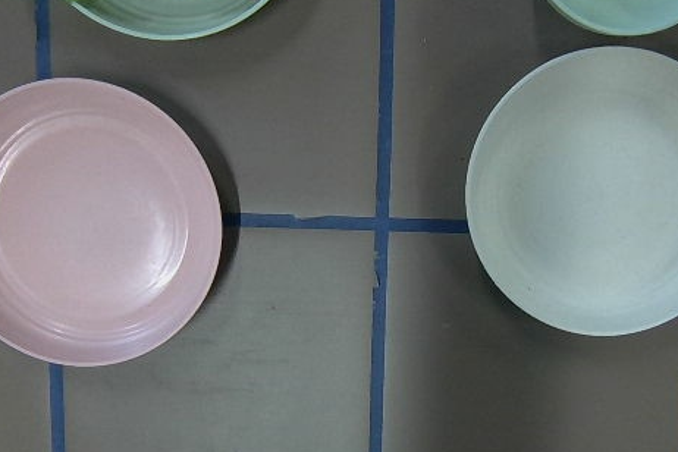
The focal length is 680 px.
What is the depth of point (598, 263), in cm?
50.1
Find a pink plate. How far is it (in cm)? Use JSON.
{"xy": [78, 209], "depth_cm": 49.5}
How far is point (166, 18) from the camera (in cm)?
47.2
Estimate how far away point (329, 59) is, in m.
0.486
